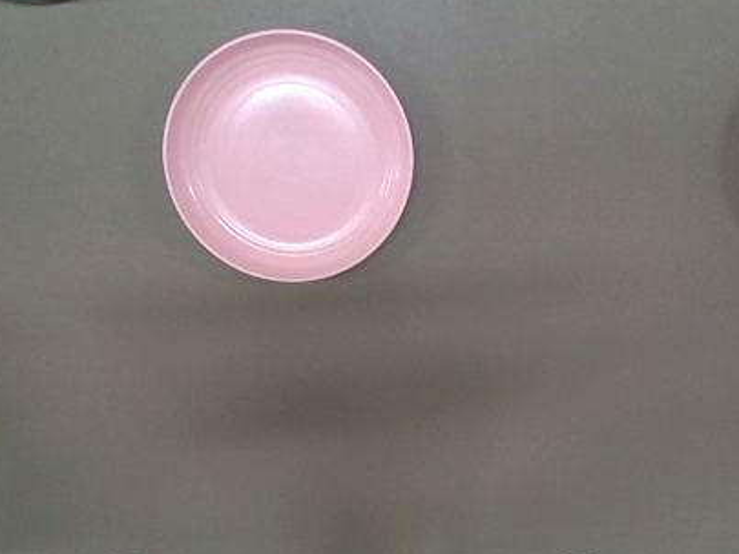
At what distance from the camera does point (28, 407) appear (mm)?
644
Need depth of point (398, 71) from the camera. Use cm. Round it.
58
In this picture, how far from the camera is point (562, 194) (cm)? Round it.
60
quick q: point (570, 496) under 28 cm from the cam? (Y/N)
N
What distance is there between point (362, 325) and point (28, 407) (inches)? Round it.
12
